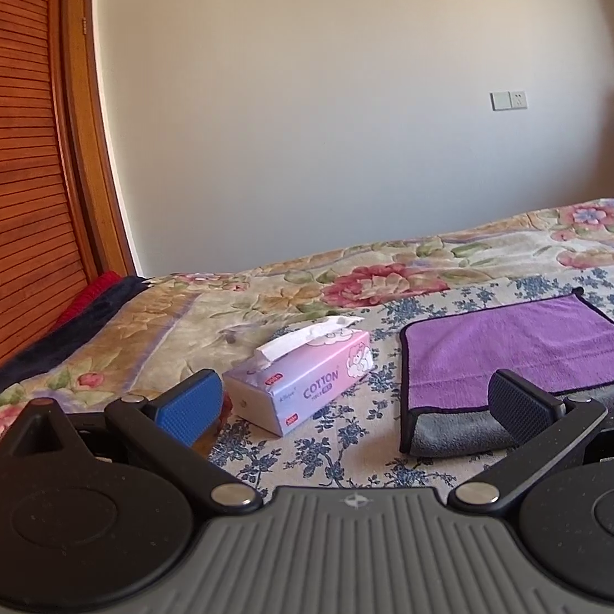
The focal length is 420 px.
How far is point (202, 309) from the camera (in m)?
0.785
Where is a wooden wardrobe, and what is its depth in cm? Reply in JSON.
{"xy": [28, 246], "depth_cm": 61.9}
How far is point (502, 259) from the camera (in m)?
0.823
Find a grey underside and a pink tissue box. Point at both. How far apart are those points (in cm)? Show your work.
Grey underside: pixel (442, 435), depth ≈ 30.1 cm
Pink tissue box: pixel (275, 397), depth ≈ 34.8 cm
Difference across the image ≈ 13.9 cm
Depth difference = 34.8 − 30.1 = 4.7 cm
Distance = √(difference across the image² + depth difference²) = √(13.9² + 4.7²) = 14.7 cm
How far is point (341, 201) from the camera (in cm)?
168.6
